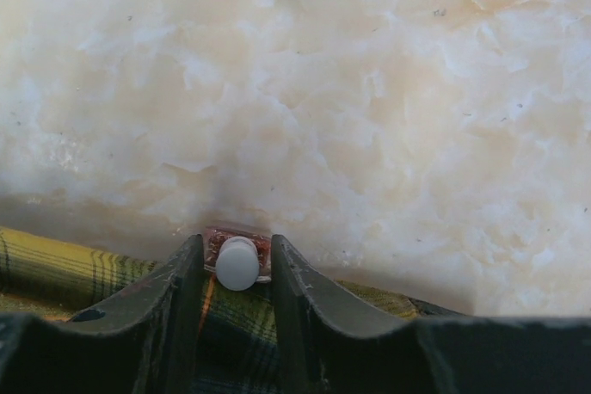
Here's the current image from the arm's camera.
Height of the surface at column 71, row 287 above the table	40mm
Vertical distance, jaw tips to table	46mm
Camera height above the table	195mm
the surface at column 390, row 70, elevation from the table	0mm
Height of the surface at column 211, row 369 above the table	48mm
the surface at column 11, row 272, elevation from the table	37mm
